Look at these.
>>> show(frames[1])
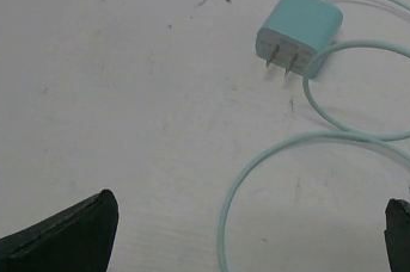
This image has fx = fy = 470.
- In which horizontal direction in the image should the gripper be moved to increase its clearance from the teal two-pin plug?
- Left
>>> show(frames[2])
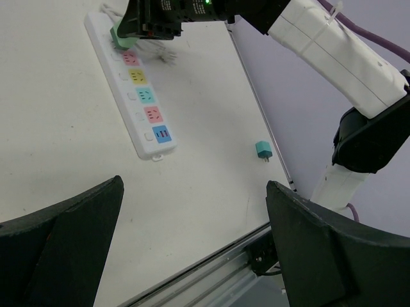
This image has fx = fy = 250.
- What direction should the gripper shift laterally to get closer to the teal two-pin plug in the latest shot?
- Left
